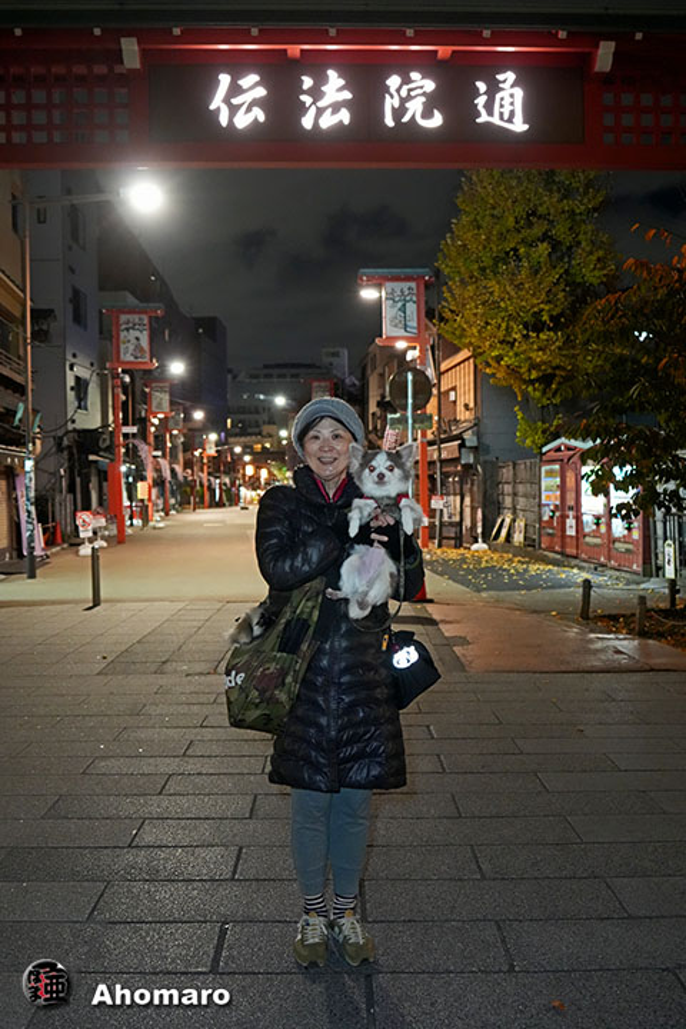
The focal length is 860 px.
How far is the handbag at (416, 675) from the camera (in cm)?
259.2
